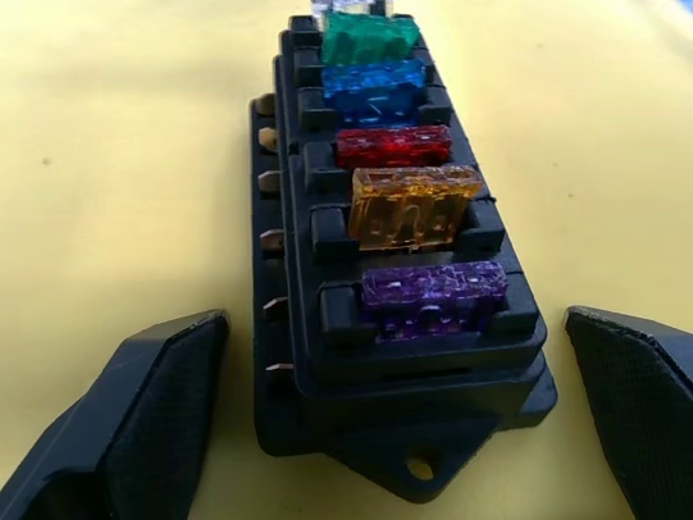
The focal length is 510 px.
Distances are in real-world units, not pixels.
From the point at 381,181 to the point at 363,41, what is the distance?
0.144 feet

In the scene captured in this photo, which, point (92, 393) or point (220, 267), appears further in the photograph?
point (220, 267)

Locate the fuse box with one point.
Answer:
(392, 264)

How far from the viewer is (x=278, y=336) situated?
92 mm

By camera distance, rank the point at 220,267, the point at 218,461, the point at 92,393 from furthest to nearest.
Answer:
the point at 220,267 → the point at 218,461 → the point at 92,393

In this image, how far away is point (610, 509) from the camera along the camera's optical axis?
0.280 ft

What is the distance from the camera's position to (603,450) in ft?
0.299

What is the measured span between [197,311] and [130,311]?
14mm

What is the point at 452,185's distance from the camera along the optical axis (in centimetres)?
8.5

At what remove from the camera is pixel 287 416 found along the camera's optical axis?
8.2 cm

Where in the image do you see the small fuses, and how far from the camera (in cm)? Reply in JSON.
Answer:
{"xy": [390, 147], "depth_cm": 9.7}

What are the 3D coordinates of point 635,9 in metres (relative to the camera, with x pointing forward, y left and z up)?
(0.209, -0.120, 0.104)

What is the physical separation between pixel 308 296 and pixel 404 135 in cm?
4.0

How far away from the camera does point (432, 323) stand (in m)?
0.076

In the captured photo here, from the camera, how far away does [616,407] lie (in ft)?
0.269

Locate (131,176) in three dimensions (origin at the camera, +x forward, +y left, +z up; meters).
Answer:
(0.130, 0.055, 0.022)

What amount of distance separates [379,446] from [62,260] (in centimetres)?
8.2

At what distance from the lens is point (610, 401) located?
8.4cm

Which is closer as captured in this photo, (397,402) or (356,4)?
(397,402)
